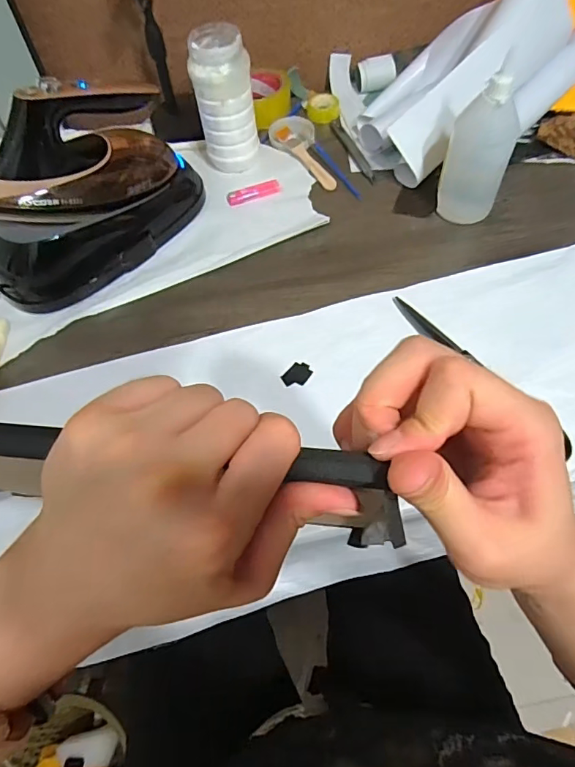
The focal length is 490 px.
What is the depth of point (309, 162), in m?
0.716
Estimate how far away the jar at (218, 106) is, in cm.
67.6
